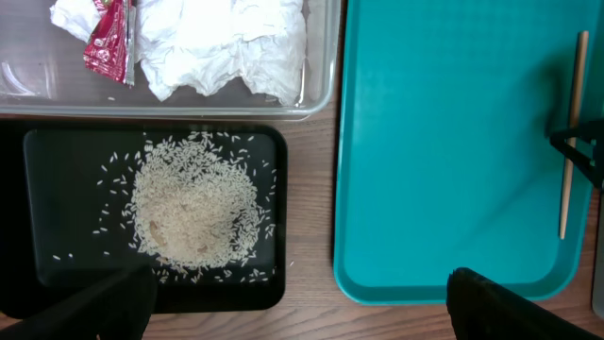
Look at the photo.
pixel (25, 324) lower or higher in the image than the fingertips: Lower
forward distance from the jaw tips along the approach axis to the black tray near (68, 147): 21.2 centimeters
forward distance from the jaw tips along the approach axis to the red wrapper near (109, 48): 19.8 centimeters
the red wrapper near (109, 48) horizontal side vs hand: Left
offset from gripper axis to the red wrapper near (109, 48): 15.9 centimeters to the left, then 5.3 centimeters up
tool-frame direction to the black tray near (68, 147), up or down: Down
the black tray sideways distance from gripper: 23.5 centimeters to the left
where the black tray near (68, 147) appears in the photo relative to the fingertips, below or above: Above
